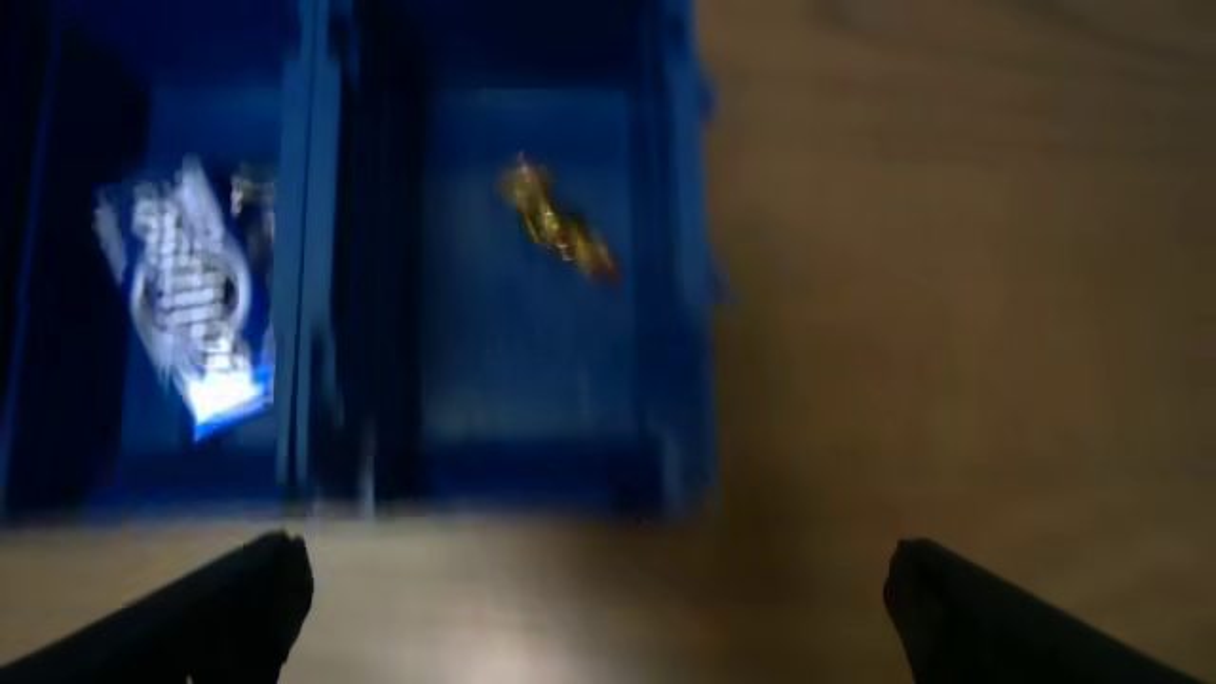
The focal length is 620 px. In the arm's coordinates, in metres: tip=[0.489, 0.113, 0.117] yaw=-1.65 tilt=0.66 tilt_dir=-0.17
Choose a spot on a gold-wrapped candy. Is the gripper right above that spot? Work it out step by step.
Gold-wrapped candy: pixel (559, 230)
Where the gripper would land: (585, 495)
Error right in the picture ~ -0.012 m
Error up in the picture ~ 0.094 m
Picture right, in the arm's axes = (cos(yaw), sin(yaw)) = (cos(-1.65), sin(-1.65)) = (-0.079, -0.997)
Picture up, in the arm's axes = (-sin(yaw), cos(yaw)) = (0.997, -0.079)
Move = error right * picture right + error up * picture up = -0.012 * (-0.079, -0.997) + 0.094 * (0.997, -0.079) = (0.095, 0.005) m
Target = tip + move = (0.489, 0.113) + (0.095, 0.005) = (0.584, 0.118) m
Length of the move = sqrt(0.095**2 + 0.005**2) = 0.095 m
Lined up (within 0.02 m)? 0.095 >= 0.02, so no
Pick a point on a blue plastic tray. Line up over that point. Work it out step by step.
Blue plastic tray: pixel (508, 373)
Where the gripper would land: (585, 495)
Error right in the picture ~ -0.028 m
Error up in the picture ~ 0.041 m
Picture right, in the arm's axes = (cos(yaw), sin(yaw)) = (cos(-1.65), sin(-1.65)) = (-0.079, -0.997)
Picture up, in the arm's axes = (-sin(yaw), cos(yaw)) = (0.997, -0.079)
Move = error right * picture right + error up * picture up = -0.028 * (-0.079, -0.997) + 0.041 * (0.997, -0.079) = (0.043, 0.025) m
Target = tip + move = (0.489, 0.113) + (0.043, 0.025) = (0.532, 0.138) m
Length of the move = sqrt(0.043**2 + 0.025**2) = 0.050 m
Already lined up (within 0.02 m)? 0.050 >= 0.02, so no
